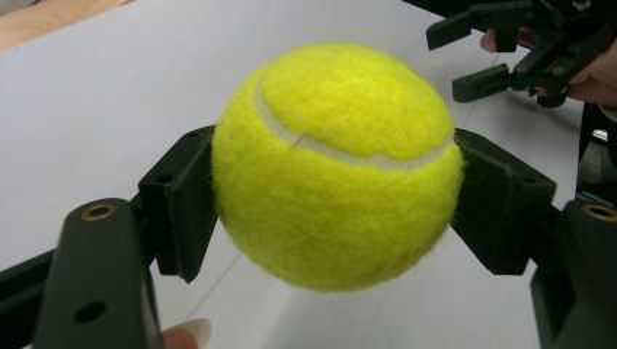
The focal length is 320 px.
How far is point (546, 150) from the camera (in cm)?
31.1
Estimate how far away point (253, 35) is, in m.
0.36
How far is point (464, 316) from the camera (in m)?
0.20
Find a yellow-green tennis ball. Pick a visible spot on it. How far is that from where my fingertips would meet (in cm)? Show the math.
Where the fingertips would meet: at (322, 161), depth ≈ 10.8 cm
Yellow-green tennis ball: at (336, 159), depth ≈ 6.9 cm
Ahead = object depth − fingertip depth = 6.9 − 10.8 = -3.9 cm
Right of the fingertips ≈ 0.2 cm
Down from the fingertips ≈ 0.1 cm
Total distance = √(ahead² + right² + down²) = √((-3.9)² + 0.2² + 0.1²) = 3.9 cm
